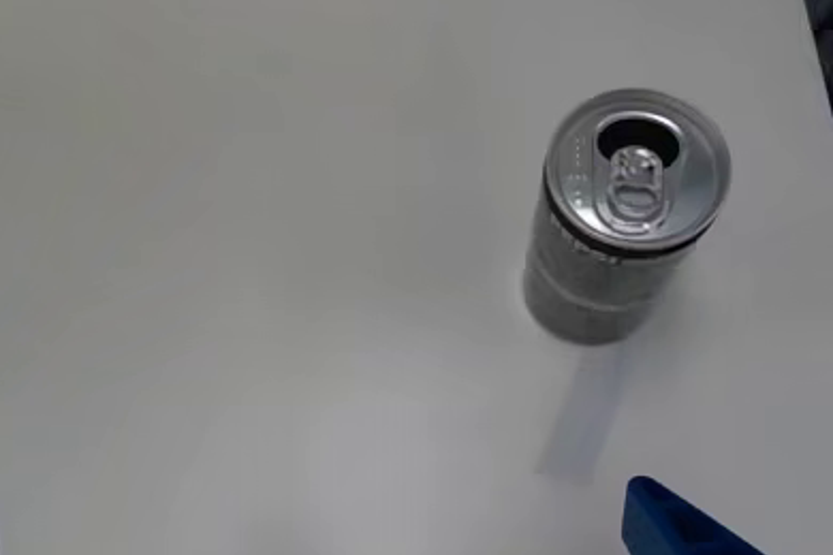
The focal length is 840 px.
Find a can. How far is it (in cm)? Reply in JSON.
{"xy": [620, 195], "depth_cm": 24.4}
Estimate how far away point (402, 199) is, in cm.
36.8
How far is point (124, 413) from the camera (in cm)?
35.7
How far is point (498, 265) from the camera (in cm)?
35.0
